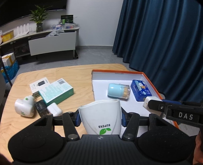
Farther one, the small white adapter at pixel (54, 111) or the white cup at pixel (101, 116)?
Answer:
small white adapter
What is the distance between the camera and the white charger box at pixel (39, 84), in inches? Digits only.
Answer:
11.3
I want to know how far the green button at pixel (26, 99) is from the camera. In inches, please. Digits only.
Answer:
8.3
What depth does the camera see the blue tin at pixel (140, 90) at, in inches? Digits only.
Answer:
12.7
